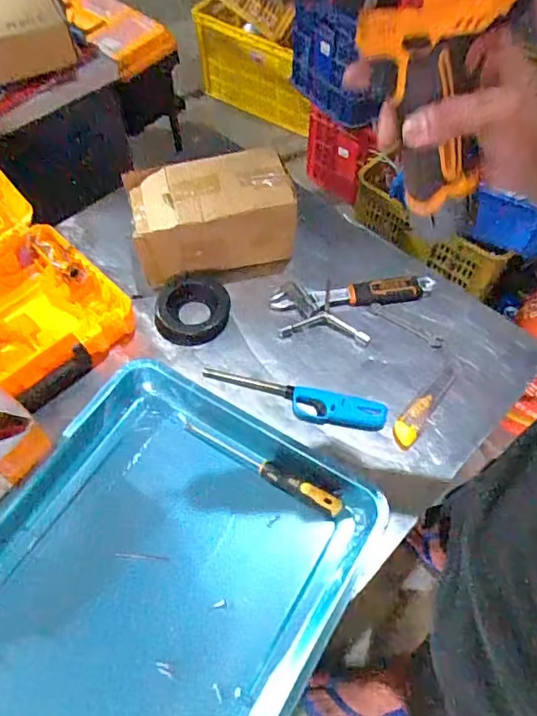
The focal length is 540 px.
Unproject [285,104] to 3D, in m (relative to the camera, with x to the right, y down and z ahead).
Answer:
(0.069, -1.016, 2.143)

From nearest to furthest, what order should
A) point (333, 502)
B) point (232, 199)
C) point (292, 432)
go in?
point (333, 502) → point (292, 432) → point (232, 199)

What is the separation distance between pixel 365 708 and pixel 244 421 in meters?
0.846

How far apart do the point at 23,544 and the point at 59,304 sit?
35.5 centimetres

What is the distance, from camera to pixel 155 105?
134.8cm

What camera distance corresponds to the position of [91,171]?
1182mm

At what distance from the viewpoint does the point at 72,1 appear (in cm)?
123.1

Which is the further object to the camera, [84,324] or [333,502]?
[84,324]

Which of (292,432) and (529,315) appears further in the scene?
(529,315)

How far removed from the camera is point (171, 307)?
0.814m

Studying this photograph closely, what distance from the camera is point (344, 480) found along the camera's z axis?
64.3 centimetres

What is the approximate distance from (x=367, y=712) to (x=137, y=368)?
37.09 inches

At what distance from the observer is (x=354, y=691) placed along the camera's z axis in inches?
45.34

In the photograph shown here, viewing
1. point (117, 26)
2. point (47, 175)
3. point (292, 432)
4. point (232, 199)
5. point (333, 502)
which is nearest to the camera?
point (333, 502)

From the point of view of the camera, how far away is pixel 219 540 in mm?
653

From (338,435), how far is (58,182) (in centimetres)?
86.0

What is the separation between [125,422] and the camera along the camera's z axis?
71.5cm

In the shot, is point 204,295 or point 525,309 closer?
point 204,295

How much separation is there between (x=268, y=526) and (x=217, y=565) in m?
0.078

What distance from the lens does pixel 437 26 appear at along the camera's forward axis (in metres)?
0.307

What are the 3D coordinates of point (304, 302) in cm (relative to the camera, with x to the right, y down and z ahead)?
(5.6, -8.6, 82.4)

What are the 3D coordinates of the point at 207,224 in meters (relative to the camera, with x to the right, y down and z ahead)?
(-0.088, -0.192, 0.771)

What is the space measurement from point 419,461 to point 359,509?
0.113 m
